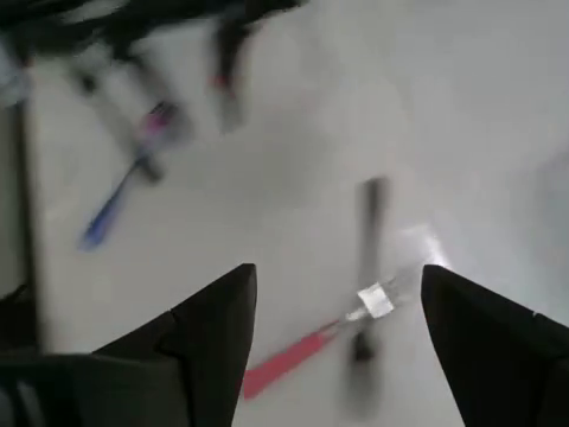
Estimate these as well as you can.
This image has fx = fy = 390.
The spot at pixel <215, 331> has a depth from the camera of 7.2 cm.
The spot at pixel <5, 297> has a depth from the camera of 39.6 cm.
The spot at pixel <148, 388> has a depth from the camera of 4.9 cm.
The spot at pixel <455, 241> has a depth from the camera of 33.5 cm.
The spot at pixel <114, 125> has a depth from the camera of 43.1 cm.
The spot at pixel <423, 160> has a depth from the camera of 36.0 cm.
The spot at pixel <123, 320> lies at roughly 37.0 cm from the camera.
